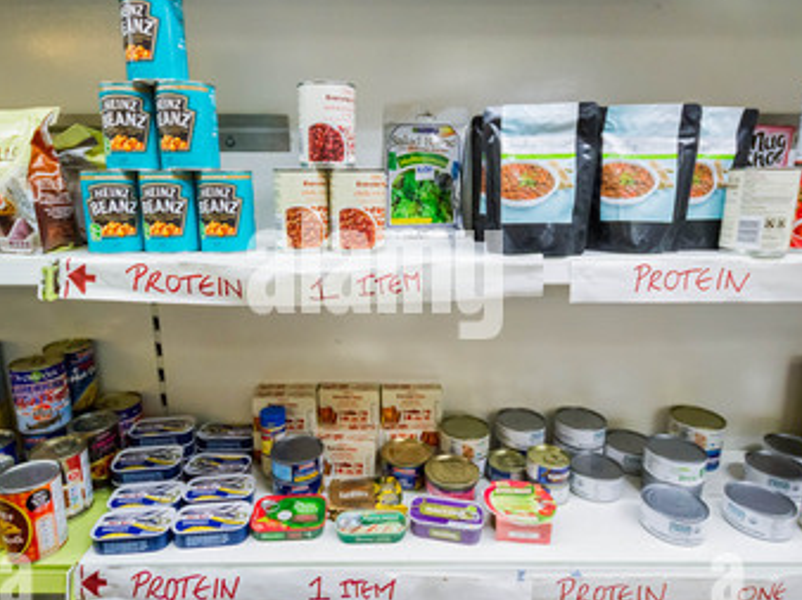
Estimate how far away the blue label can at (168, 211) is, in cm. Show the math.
Edges: (168, 171), (168, 252)
Actual span: about 14.2 cm
Span in pixels = 252 - 171 = 81 px
Focal length: about 520 px
Distance = focal length * actual span / span in pixels = 520 * 14.2 / 81 = 91.2 cm
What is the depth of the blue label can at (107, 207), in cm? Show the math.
Edges: (111, 170), (111, 253)
Actual span: about 14.6 cm
Span in pixels = 253 - 170 = 83 px
Distance = focal length * actual span / span in pixels = 520 * 14.6 / 83 = 91.5 cm
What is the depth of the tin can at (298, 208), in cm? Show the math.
Edges: (300, 168), (303, 249)
Actual span: about 14.4 cm
Span in pixels = sqrt((303 - 300)^2 + (249 - 168)^2) = 81 px
Distance = focal length * actual span / span in pixels = 520 * 14.4 / 81 = 92.4 cm
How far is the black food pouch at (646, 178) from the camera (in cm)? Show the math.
Edges: (655, 103), (638, 253)
Actual span: about 26.5 cm
Span in pixels = sqrt((655 - 638)^2 + (253 - 103)^2) = 151 px
Distance = focal length * actual span / span in pixels = 520 * 26.5 / 151 = 91.3 cm
